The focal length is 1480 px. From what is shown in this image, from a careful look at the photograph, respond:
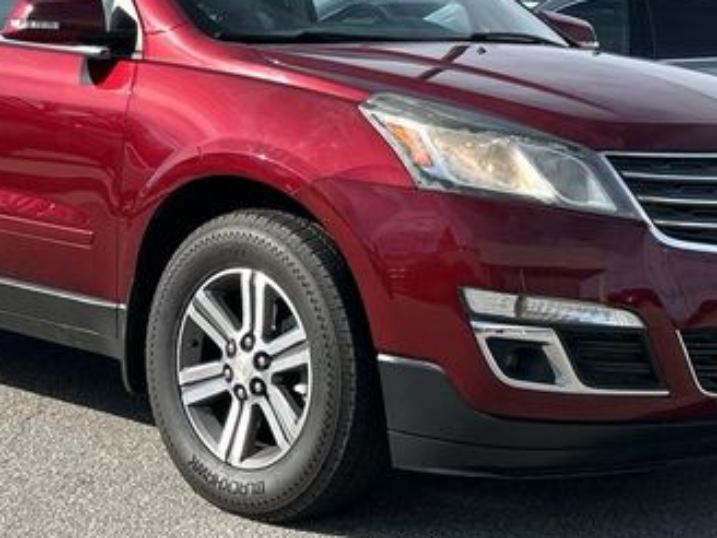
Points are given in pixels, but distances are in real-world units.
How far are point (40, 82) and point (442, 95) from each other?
137cm

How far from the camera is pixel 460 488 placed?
437cm

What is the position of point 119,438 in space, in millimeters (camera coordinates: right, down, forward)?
(-772, 546, 4763)

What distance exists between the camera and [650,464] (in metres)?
3.70

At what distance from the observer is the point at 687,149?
3.73 meters

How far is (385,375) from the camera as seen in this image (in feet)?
12.0

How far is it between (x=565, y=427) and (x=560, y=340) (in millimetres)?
216

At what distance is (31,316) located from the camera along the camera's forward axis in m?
4.56

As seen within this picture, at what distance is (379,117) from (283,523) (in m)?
1.11

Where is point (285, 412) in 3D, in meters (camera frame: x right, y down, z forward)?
(-0.19, 0.37, 3.89)

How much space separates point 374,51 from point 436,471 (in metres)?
1.26

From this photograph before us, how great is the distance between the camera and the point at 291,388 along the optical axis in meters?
3.92

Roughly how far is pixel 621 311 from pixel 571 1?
22.0 feet

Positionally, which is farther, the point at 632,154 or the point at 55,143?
the point at 55,143

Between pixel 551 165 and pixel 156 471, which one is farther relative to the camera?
pixel 156 471

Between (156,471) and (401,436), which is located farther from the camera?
(156,471)

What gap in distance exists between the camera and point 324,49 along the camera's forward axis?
4222 millimetres

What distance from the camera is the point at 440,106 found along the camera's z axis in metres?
3.70

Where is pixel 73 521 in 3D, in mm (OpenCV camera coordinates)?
(-760, 672, 3940)

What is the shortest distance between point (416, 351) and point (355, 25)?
1415mm

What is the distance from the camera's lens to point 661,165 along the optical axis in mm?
3681
